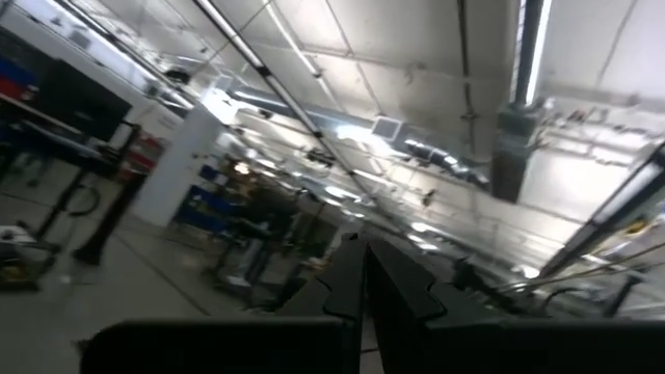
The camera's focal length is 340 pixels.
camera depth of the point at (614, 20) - 1.55 m
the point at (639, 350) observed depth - 0.03 m
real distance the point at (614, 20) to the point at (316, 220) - 3.06 m
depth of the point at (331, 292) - 0.07 m
